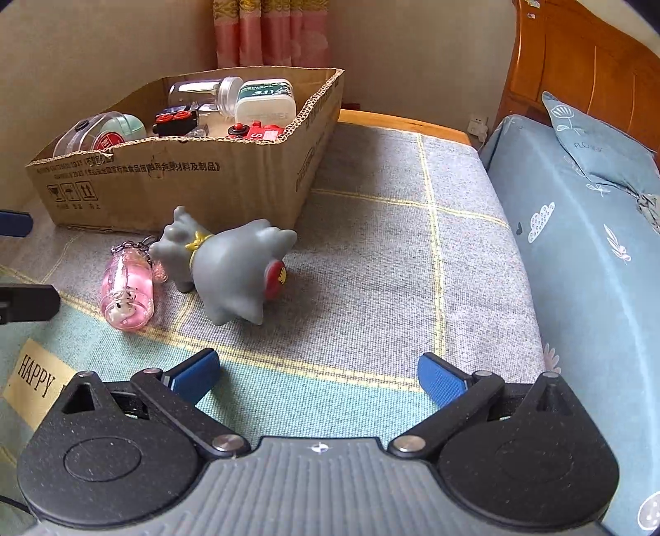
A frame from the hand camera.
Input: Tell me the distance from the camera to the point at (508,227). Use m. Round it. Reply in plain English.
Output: 0.23 meters, roughly.
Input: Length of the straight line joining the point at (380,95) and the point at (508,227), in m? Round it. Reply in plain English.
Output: It's about 1.19 meters.
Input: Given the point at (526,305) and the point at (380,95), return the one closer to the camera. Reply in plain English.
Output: Looks like the point at (526,305).
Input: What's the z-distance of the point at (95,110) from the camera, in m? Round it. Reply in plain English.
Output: The camera is 0.34 meters from the point at (95,110).
